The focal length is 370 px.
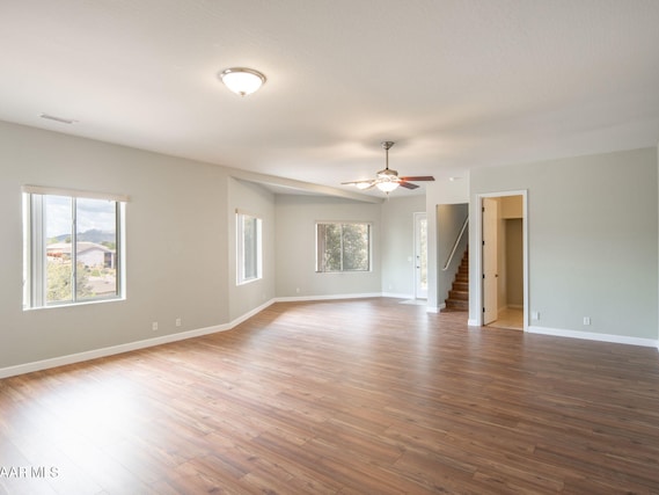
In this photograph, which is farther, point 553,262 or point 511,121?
point 553,262

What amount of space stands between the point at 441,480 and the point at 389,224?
862 cm

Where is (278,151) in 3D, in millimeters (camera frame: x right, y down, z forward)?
(-744, -1393, 5389)

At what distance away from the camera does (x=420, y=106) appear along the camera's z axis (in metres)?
3.67

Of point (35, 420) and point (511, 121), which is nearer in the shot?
point (35, 420)

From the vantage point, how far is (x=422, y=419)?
312 centimetres

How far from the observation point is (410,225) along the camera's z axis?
10283mm

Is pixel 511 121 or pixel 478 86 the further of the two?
pixel 511 121

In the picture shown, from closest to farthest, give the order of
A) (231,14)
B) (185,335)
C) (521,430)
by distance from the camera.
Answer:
(231,14) → (521,430) → (185,335)

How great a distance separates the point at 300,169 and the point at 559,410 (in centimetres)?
510

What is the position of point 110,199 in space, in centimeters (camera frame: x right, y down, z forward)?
(-292, -63, 487)

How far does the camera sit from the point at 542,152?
5.59m

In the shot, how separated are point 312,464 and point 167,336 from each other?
3870 millimetres

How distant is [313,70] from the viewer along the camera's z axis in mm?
2904

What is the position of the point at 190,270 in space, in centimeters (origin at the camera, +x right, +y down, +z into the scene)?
(-221, 37, 584)

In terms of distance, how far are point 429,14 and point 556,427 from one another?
10.3 feet

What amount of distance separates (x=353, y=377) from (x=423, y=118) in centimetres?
290

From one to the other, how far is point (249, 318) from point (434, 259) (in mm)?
4170

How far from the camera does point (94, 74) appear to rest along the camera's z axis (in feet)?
9.60

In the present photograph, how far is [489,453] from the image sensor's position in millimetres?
2596

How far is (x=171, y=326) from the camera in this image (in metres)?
5.62

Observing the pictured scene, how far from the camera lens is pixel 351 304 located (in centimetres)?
928

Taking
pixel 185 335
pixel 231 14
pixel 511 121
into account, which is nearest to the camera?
pixel 231 14
